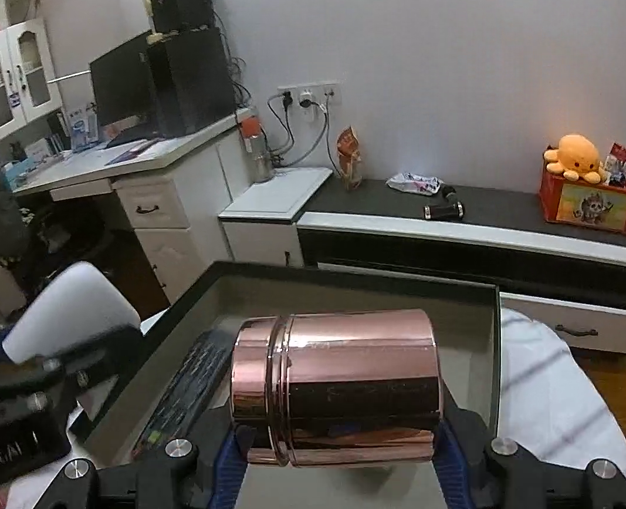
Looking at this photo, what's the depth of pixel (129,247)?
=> It's about 85.1 inches away.
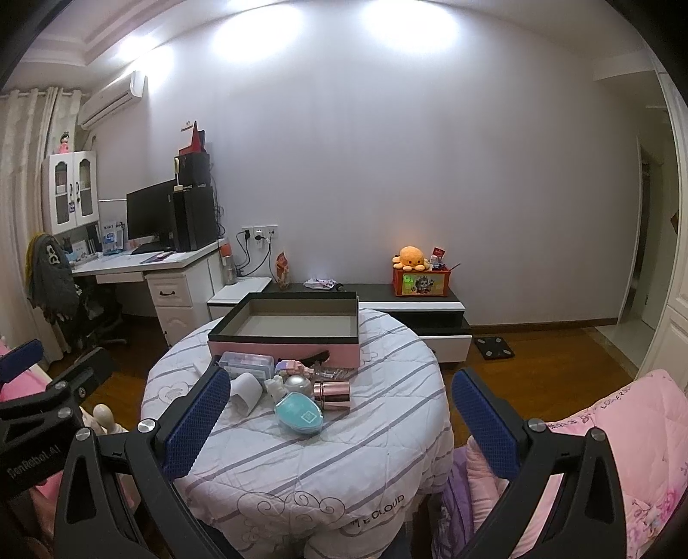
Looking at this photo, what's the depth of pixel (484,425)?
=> It's about 3.1 inches away.
